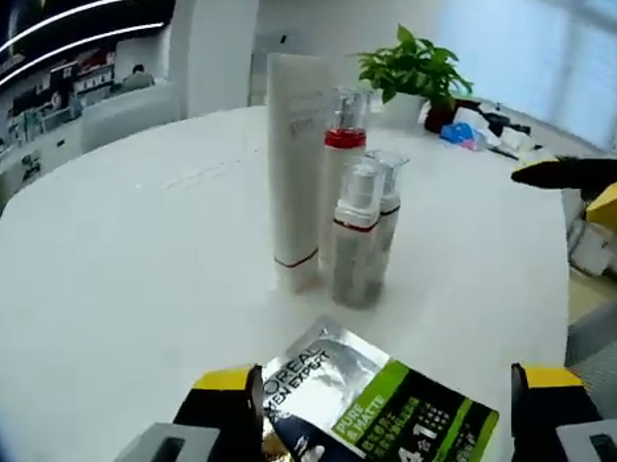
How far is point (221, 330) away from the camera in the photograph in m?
0.206

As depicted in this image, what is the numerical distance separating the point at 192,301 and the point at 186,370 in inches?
2.69

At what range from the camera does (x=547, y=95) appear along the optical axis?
1305 millimetres

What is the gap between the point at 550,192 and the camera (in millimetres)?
523

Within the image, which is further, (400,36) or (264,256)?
(400,36)

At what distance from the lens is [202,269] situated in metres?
0.265

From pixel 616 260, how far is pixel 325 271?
2336mm

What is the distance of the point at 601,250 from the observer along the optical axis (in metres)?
1.127

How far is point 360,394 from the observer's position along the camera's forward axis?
6.28 inches

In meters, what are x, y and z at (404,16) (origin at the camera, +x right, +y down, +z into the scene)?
(0.667, -1.859, 1.761)

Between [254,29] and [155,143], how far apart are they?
7.957 ft

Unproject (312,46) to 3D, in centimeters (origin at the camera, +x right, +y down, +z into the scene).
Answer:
(-7.9, -188.3, 243.0)

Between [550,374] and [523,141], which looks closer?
[550,374]

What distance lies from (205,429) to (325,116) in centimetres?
19.0

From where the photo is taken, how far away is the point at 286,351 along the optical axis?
7.51 inches

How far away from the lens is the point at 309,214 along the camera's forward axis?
8.40 inches

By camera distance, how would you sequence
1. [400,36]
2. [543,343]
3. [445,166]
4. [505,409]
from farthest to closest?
[400,36] > [445,166] > [543,343] > [505,409]

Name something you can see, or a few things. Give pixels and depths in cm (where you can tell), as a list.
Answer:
- potted plant (415,69): 75.2 cm
- red-collared bottle (342,160)
- round white table (114,281)
- tall white tube (293,170): 18.4 cm
- flat sachet (371,433): 13.5 cm
